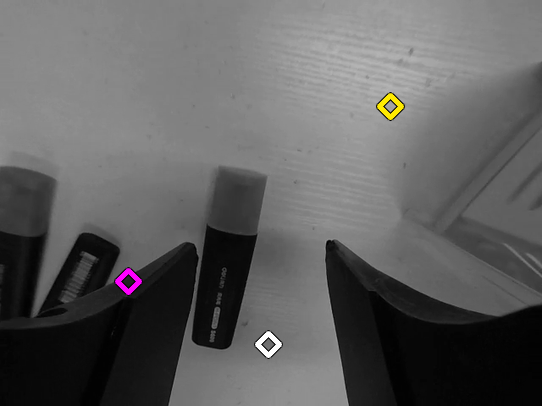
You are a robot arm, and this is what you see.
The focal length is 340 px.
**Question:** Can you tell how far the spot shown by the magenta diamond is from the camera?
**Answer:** 3.9 in.

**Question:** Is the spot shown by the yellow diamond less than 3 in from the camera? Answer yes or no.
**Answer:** No

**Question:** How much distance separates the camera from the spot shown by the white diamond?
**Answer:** Estimated at 8.0 in.

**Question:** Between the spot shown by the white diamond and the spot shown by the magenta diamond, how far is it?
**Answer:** approx 5.1 in

